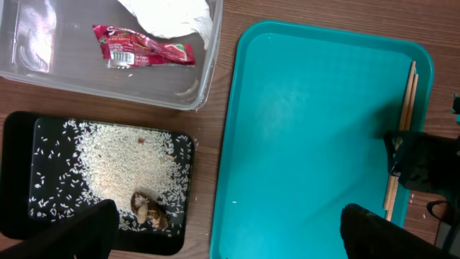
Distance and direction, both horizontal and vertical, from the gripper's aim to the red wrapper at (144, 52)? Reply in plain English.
Move 0.124 m left and 0.025 m up to align with the red wrapper at (144, 52).
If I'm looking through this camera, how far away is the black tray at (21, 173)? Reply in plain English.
The depth is 0.357 m.
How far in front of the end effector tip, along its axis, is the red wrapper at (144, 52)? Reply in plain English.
0.279 m more.
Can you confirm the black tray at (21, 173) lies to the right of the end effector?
no
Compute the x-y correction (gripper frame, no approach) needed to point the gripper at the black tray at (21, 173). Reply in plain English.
The alignment correction needed for the black tray at (21, 173) in the gripper's frame is 0.322 m left and 0.144 m down.
